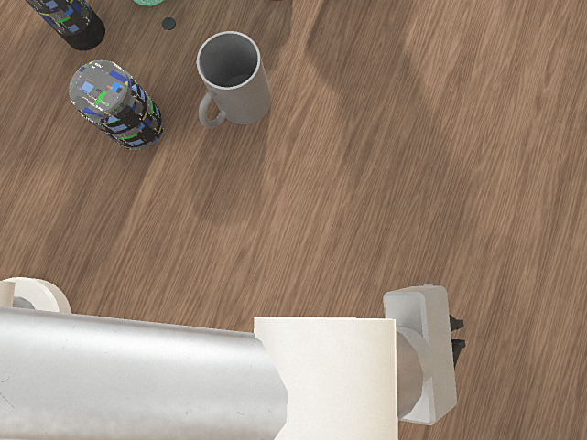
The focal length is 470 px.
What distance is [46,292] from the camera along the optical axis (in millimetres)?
615

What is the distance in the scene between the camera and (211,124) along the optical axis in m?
0.628

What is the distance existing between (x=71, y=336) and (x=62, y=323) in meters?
0.012

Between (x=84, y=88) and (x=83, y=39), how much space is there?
0.565 feet

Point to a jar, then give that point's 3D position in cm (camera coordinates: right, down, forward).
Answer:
(116, 104), at (-20.7, -13.6, 56.2)

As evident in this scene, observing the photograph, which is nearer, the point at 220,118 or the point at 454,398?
the point at 454,398

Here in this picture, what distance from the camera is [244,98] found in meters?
0.598

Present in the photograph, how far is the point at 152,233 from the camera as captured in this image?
65.4cm

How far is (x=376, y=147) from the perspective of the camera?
0.650 m

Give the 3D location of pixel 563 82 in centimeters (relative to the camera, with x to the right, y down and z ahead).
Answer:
(38.7, -19.7, 64.5)

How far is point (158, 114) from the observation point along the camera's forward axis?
65.8cm

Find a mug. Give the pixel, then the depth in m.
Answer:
(232, 69), 0.664 m

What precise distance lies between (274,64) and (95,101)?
0.255m

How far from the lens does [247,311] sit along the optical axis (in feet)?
2.039

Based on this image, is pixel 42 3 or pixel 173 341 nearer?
pixel 173 341

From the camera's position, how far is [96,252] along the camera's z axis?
2.149ft

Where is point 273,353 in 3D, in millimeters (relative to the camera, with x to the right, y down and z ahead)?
(-11, 75, 263)

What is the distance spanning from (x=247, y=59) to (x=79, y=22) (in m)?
0.241
